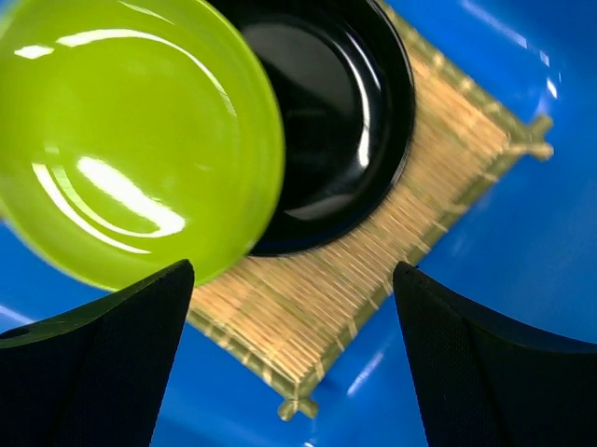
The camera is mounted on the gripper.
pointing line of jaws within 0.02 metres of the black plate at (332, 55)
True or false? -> False
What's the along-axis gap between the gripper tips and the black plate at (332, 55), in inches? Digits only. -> 4.5
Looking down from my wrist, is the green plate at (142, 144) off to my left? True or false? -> True
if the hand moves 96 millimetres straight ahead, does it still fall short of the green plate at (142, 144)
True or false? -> False
